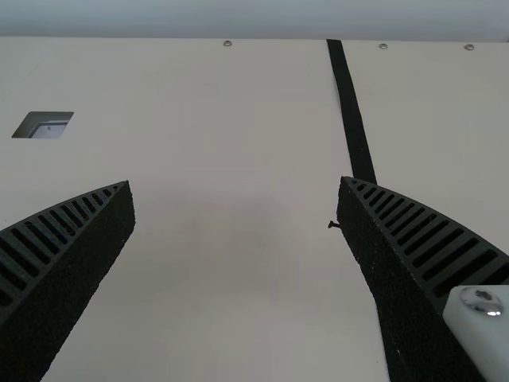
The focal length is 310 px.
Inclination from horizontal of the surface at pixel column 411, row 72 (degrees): 0°
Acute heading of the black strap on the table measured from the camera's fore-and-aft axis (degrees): 3°
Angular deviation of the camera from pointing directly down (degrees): 37°
